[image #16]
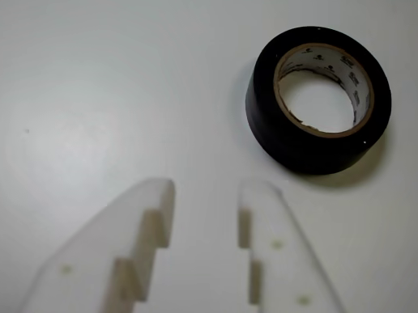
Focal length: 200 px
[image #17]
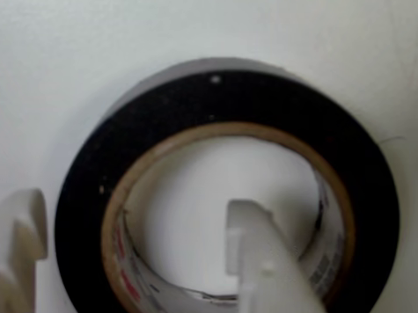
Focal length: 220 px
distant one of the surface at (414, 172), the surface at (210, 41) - the surface at (414, 172)
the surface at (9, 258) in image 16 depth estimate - 17 cm
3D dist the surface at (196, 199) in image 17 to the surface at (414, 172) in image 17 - 11 cm
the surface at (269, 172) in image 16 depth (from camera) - 19 cm
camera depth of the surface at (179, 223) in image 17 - 11 cm
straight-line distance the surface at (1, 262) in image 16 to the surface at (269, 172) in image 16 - 24 cm
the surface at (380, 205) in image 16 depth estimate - 19 cm
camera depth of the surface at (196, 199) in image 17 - 11 cm
